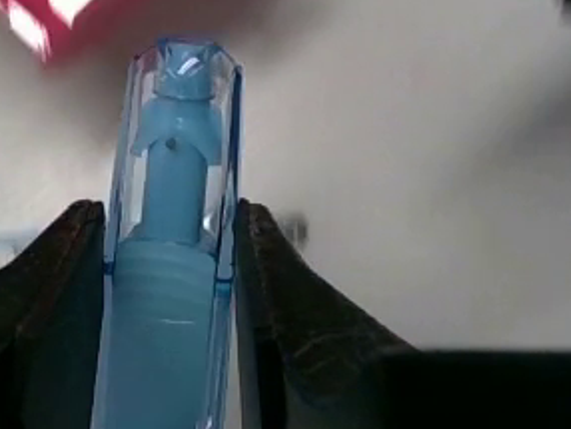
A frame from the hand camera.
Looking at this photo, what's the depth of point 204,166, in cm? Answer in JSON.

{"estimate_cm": 14.2}

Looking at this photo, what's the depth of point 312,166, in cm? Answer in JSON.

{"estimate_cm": 32.2}

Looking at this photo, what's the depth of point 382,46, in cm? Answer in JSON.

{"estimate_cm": 33.0}

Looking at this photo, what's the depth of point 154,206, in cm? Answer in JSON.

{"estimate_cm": 14.2}

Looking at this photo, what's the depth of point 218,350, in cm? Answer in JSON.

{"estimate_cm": 15.2}

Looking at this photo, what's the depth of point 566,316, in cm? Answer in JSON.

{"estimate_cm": 33.0}

